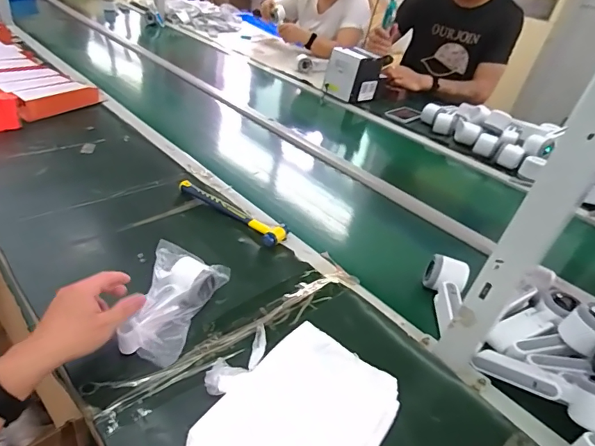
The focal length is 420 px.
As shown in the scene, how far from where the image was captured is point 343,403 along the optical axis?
48.2 cm

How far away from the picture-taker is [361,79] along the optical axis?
1.419 meters

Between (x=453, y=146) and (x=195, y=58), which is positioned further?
(x=195, y=58)

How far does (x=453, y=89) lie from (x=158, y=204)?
1247 millimetres

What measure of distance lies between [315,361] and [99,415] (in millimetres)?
255

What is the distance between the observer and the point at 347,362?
52.3 cm

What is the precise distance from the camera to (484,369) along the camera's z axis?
59.5 centimetres

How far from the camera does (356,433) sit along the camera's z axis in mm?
455

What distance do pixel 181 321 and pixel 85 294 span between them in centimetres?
14.3

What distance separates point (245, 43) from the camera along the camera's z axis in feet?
6.530

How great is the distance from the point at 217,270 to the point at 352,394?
0.820ft

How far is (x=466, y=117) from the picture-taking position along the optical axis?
4.386ft

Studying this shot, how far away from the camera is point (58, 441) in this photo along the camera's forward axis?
19.87 inches

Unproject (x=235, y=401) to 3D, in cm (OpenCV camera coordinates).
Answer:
(-6.8, 19.3, 44.4)

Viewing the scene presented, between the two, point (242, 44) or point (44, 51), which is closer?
point (44, 51)

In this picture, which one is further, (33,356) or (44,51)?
(44,51)

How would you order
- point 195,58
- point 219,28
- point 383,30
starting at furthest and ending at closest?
point 195,58 → point 219,28 → point 383,30

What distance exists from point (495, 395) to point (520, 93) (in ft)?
7.508

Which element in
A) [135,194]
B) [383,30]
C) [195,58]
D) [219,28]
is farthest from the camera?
[195,58]

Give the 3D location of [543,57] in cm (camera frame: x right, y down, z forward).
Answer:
(122.4, -83.3, 238.8)

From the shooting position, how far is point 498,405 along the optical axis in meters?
0.564

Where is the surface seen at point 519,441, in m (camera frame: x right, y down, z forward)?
(0.254, 0.256, 0.524)

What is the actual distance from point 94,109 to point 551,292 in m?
1.101
